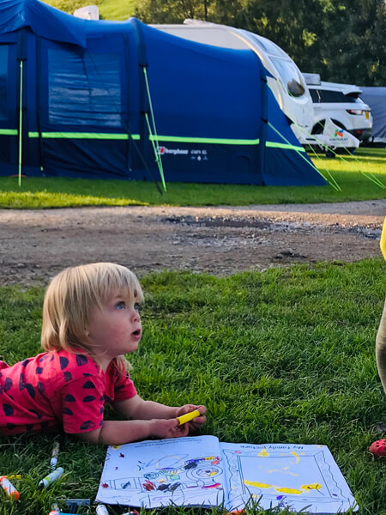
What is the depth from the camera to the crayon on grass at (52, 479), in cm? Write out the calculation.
Edge pixels: (39, 488), (63, 468)
Actual span parallel to the image plane ≈ 9.6 cm
Span in the image = √((63 − 39)² + (488 − 468)²) = 31 px
Focal length ≈ 640 px
Distance = focal length × actual span / span in the image = 640 × 9.6 / 31 = 198.2 cm
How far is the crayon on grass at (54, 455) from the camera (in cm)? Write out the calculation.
Edge pixels: (57, 441), (52, 469)
Actual span parallel to the image plane ≈ 9.4 cm
Span in the image = √((57 − 52)² + (469 − 441)²) = 28 px
Distance = focal length × actual span / span in the image = 640 × 9.4 / 28 = 214.9 cm
